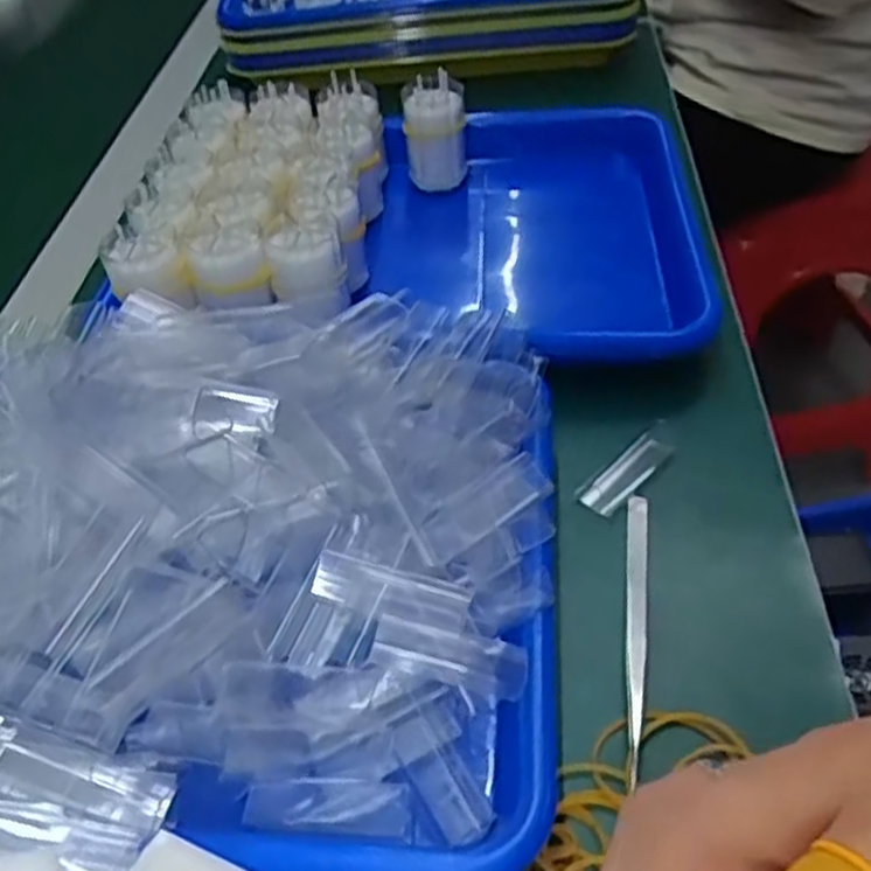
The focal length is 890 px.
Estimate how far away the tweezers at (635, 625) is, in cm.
36.1
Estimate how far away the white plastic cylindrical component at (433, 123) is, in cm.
58.9
